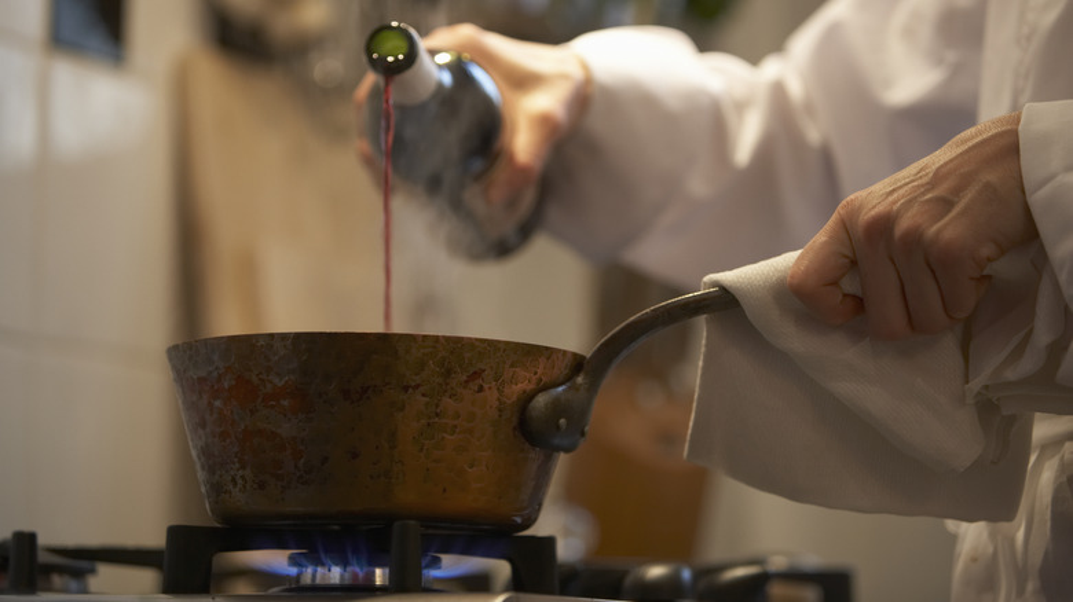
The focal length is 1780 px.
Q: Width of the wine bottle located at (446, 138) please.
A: approx. 0.070 m
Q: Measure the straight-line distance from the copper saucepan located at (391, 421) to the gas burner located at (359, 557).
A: approx. 0.074 m
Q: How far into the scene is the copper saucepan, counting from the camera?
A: approx. 0.773 m
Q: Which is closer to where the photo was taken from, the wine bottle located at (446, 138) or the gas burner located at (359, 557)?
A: the gas burner
